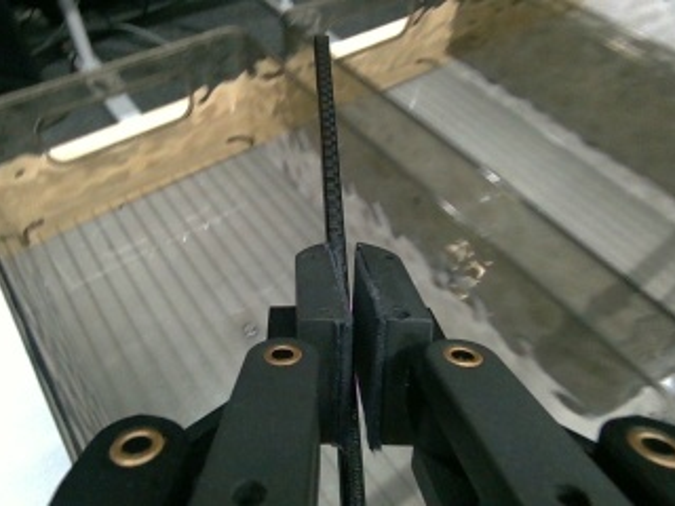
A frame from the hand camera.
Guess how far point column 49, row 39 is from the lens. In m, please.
1.364 meters
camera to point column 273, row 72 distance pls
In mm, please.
247 millimeters
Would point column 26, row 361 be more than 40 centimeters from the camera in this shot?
No
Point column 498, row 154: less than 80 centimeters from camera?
Yes
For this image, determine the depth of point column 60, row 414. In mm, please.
120 millimeters
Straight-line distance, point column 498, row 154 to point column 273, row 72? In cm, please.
16.6 centimeters
